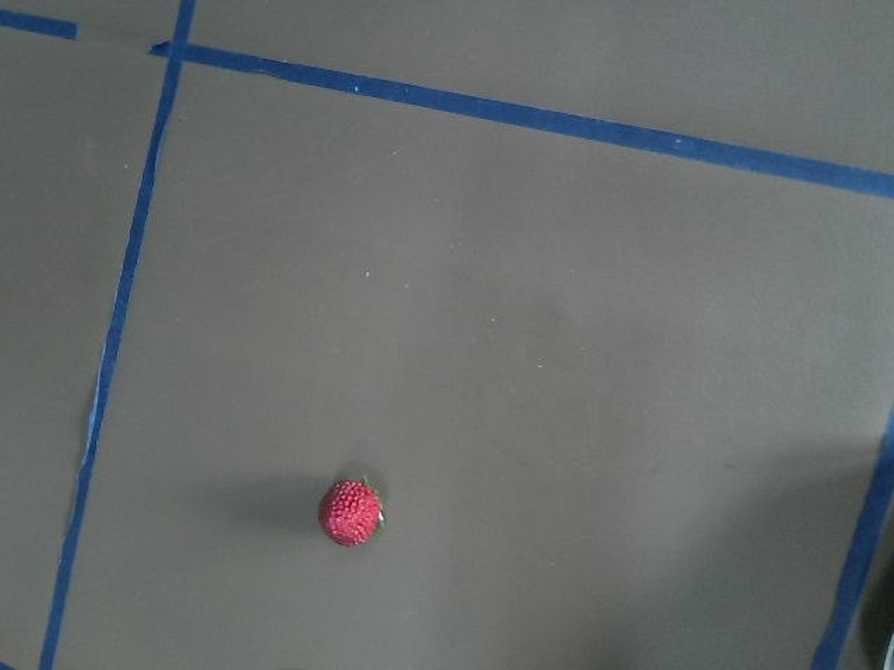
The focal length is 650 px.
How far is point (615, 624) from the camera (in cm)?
31.1
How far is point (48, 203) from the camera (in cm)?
38.8
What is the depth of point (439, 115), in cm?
32.6
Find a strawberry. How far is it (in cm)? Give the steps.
Position in the image: (349, 512)
Edges: (327, 535), (373, 490)
Size in the image = √((373 − 327)² + (535 − 490)²) = 64 px
Real size ≈ 3.1 cm
Distance from the camera = focal length × real size / size in the image = 650 × 3.1 / 64 = 31.5 cm
